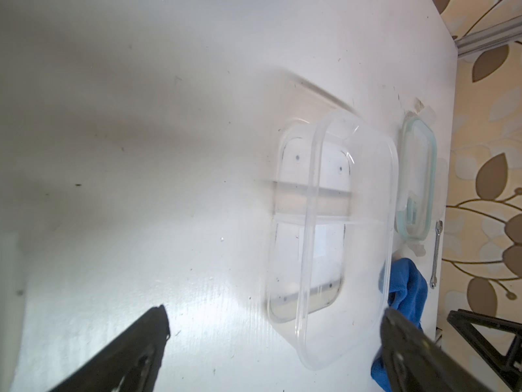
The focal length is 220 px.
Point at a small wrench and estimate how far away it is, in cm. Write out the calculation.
Pixel: (436, 255)
Endpoints: (432, 288), (440, 220)
Apparent span = √((440 - 432)² + (288 - 220)²) = 68 px
Real span ≈ 15.2 cm
Distance from the camera = focal length × real span / apparent span = 220 × 15.2 / 68 = 49.2 cm
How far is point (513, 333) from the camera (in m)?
0.255
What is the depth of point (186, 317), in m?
0.159
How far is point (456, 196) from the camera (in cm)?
59.9
